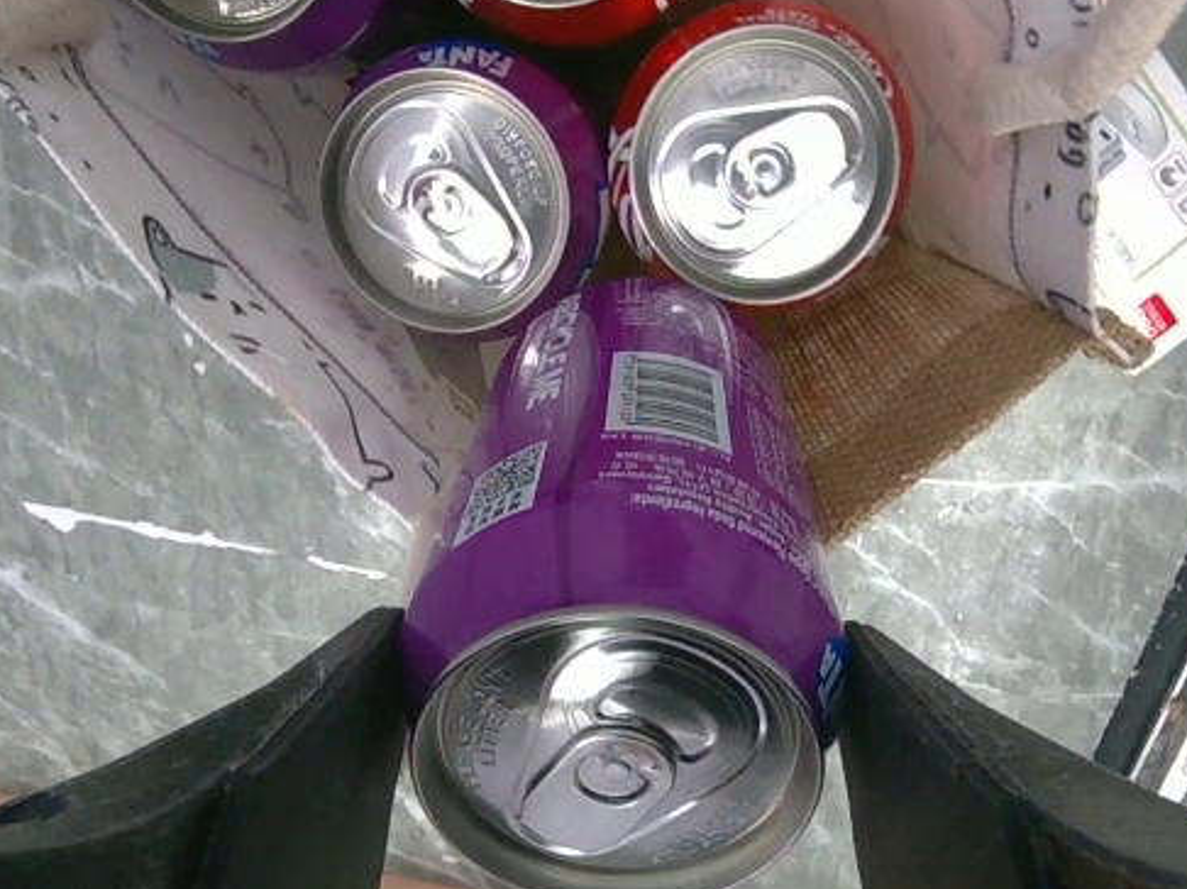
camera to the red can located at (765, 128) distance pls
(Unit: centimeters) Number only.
18.9

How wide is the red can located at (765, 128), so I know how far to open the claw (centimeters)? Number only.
6.1

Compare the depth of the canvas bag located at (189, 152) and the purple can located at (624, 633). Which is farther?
canvas bag

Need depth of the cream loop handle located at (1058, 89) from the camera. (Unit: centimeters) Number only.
15.5

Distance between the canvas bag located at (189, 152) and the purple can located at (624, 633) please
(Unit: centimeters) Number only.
14.4

